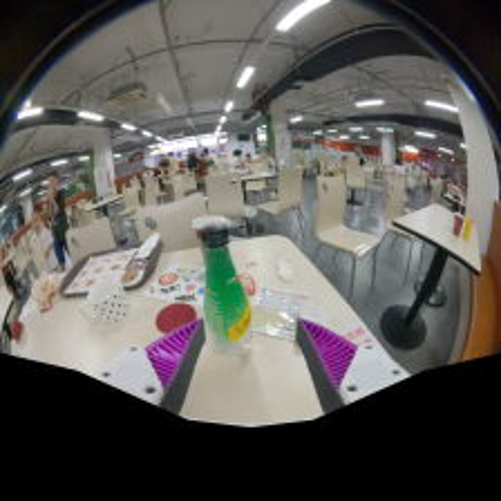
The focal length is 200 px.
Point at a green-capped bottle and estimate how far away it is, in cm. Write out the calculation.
Pixel: (224, 285)
Edges: (205, 287), (241, 283)
Apparent span = √((241 − 205)² + (287 − 283)²) = 36 px
True span ≈ 3.8 cm
Distance from the camera = focal length × true span / apparent span = 200 × 3.8 / 36 = 21.1 cm
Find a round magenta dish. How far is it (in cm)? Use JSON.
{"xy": [175, 318], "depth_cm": 37.7}
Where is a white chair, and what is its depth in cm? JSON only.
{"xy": [343, 231], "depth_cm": 146.6}
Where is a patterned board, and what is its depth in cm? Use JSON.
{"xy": [101, 273], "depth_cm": 49.9}
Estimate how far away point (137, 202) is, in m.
2.958
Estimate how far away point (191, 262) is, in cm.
57.5
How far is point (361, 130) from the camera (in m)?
5.967
